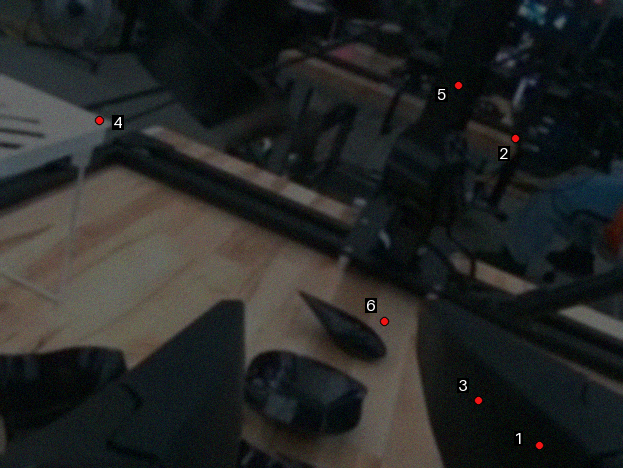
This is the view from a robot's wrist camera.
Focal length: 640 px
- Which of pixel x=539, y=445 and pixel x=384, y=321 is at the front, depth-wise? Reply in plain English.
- Checking pixel x=539, y=445 against pixel x=384, y=321, the one with less depth is pixel x=539, y=445.
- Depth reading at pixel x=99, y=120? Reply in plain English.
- The distance between the lens and pixel x=99, y=120 is 45 centimetres.
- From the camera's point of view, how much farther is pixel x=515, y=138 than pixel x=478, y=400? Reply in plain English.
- Pixel x=515, y=138 is farther from the camera than pixel x=478, y=400 by 195 centimetres.
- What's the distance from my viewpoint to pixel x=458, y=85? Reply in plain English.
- The camera is separated from pixel x=458, y=85 by 66 centimetres.
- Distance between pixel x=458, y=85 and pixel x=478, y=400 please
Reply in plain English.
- The 3D distance between pixel x=458, y=85 and pixel x=478, y=400 comes to 61 centimetres.
